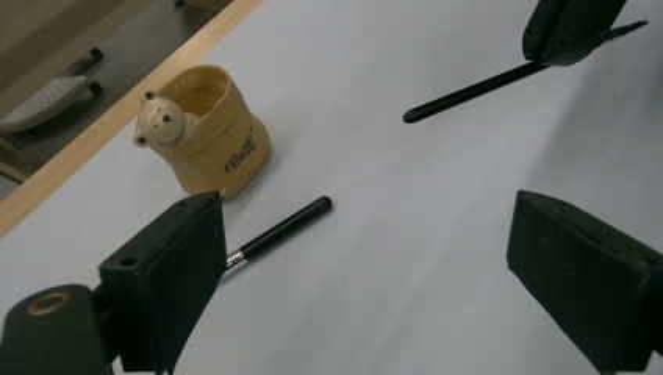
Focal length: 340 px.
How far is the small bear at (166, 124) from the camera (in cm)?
21.2
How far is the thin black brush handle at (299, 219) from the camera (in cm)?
24.3
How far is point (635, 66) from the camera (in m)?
0.25
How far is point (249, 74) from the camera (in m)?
0.37
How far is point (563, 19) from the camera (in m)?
0.14
